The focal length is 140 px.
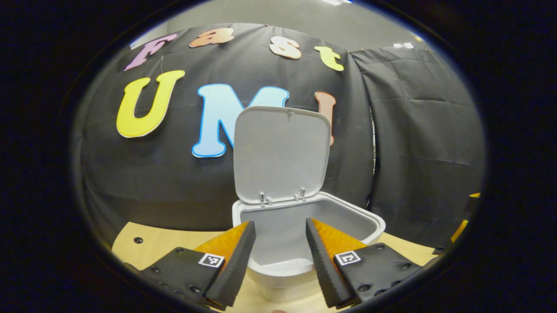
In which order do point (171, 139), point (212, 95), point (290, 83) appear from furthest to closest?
point (290, 83), point (212, 95), point (171, 139)

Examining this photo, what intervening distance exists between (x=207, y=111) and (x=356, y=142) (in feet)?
2.90

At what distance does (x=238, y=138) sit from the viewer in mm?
255

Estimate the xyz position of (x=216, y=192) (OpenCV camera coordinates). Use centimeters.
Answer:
(-24.0, 15.1, 49.6)

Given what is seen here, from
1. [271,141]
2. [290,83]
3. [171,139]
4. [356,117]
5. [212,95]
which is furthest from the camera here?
[356,117]

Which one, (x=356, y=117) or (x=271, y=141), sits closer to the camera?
(x=271, y=141)

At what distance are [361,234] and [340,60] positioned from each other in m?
1.26

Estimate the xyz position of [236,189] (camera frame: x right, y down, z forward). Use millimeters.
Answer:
(-87, 74, 279)

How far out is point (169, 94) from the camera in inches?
15.54

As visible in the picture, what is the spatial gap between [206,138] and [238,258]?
50.9 cm

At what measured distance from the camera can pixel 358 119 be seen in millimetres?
817

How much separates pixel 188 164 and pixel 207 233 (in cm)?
35.1

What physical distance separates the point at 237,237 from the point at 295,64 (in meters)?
0.88

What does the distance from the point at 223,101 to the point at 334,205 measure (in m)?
0.57

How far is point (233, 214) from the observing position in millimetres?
232

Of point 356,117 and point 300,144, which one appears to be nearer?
point 300,144

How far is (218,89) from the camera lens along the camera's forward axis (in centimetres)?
48.9

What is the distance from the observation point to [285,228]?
12.92 inches

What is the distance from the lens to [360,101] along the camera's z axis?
0.82 meters

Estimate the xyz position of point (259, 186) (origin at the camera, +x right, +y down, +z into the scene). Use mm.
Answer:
(-40, 69, 297)

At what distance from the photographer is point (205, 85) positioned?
1.539 feet

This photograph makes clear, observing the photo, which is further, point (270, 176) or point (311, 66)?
point (311, 66)

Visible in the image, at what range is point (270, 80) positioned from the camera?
58.4 centimetres
